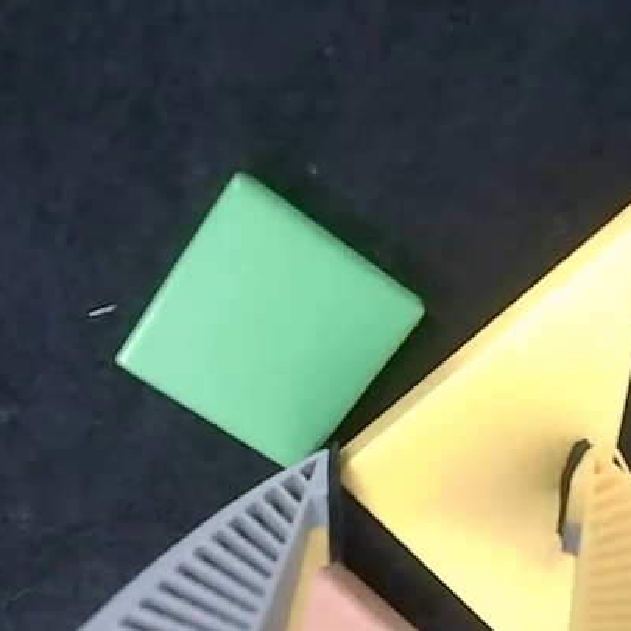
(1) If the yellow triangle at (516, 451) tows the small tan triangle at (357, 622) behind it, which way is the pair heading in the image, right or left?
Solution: right
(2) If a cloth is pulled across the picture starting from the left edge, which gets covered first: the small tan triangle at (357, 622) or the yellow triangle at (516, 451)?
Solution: the small tan triangle
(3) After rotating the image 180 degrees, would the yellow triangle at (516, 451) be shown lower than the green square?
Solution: no
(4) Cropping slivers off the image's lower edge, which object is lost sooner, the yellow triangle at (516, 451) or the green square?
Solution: the yellow triangle
